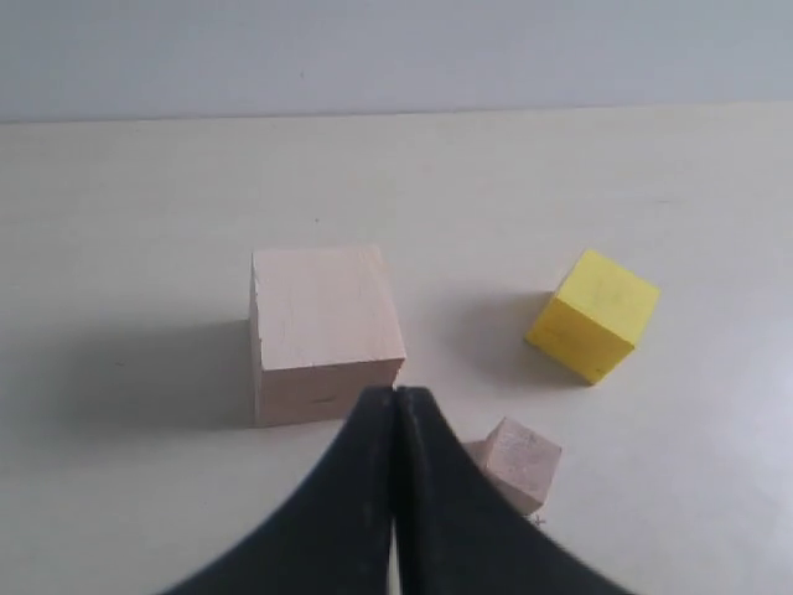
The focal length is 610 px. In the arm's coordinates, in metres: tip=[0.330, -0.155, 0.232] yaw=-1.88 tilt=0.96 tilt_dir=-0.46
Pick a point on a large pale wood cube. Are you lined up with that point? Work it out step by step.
Large pale wood cube: pixel (326, 337)
Going straight down, the gripper lands at: (296, 588)
Offset right in the image ≈ 0.000 m
Offset up in the image ≈ 0.115 m
Image right, in the arm's axes = (cos(yaw), sin(yaw)) = (cos(-1.88), sin(-1.88)) = (-0.304, -0.953)
Image up, in the arm's axes = (-sin(yaw), cos(yaw)) = (0.953, -0.304)
Move = offset right × image right + offset up × image up = 0.000 × (-0.304, -0.953) + 0.115 × (0.953, -0.304) = (0.110, -0.035) m
Target = tip + move = (0.330, -0.155) + (0.110, -0.035) = (0.440, -0.190) m
Length of the move = √(0.110² + (-0.035)²) = 0.115 m
Lined up (within 0.02 m)? 0.115 ≥ 0.02, so no
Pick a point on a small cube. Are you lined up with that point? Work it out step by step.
Small cube: pixel (518, 459)
Going straight down, the gripper lands at: (296, 588)
Offset right in the image ≈ 0.120 m
Offset up in the image ≈ 0.066 m
Image right, in the arm's axes = (cos(yaw), sin(yaw)) = (cos(-1.88), sin(-1.88)) = (-0.304, -0.953)
Image up, in the arm's axes = (-sin(yaw), cos(yaw)) = (0.953, -0.304)
Move = offset right × image right + offset up × image up = 0.120 × (-0.304, -0.953) + 0.066 × (0.953, -0.304) = (0.026, -0.134) m
Target = tip + move = (0.330, -0.155) + (0.026, -0.134) = (0.356, -0.289) m
Length of the move = √(0.026² + (-0.134)²) = 0.136 m
Lined up (within 0.02 m)? 0.136 ≥ 0.02, so no
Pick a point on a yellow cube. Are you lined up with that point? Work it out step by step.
Yellow cube: pixel (590, 325)
Going straight down, the gripper lands at: (296, 588)
Offset right in the image ≈ 0.179 m
Offset up in the image ≈ 0.156 m
Image right, in the arm's axes = (cos(yaw), sin(yaw)) = (cos(-1.88), sin(-1.88)) = (-0.304, -0.953)
Image up, in the arm's axes = (-sin(yaw), cos(yaw)) = (0.953, -0.304)
Move = offset right × image right + offset up × image up = 0.179 × (-0.304, -0.953) + 0.156 × (0.953, -0.304) = (0.094, -0.218) m
Target = tip + move = (0.330, -0.155) + (0.094, -0.218) = (0.424, -0.373) m
Length of the move = √(0.094² + (-0.218)²) = 0.237 m
Lined up (within 0.02 m)? 0.237 ≥ 0.02, so no
